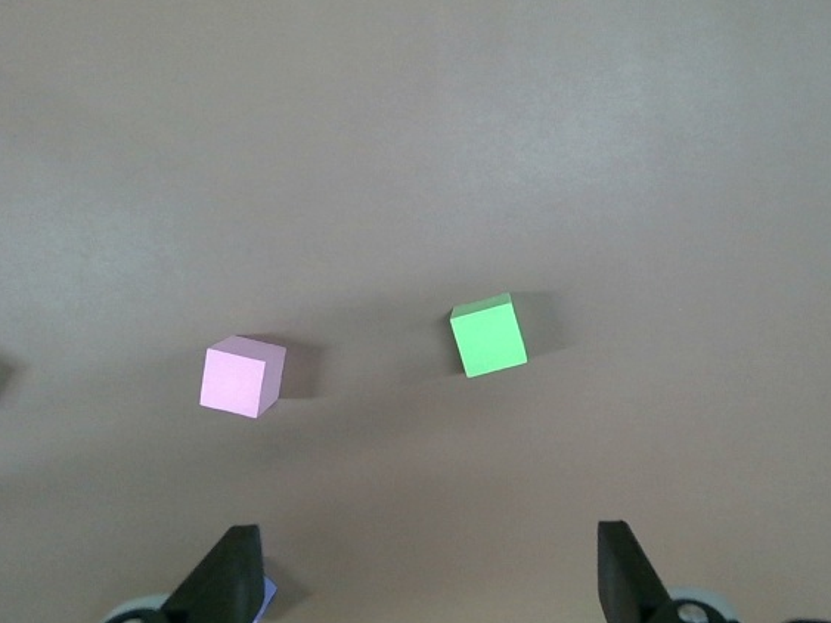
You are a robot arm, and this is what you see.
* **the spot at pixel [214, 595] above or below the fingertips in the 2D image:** below
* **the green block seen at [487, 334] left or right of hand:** right
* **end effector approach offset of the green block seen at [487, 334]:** 0.380 meters
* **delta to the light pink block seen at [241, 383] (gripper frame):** 0.208 meters left, 0.044 meters down, 0.391 meters forward
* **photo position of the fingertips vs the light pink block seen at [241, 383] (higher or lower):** lower
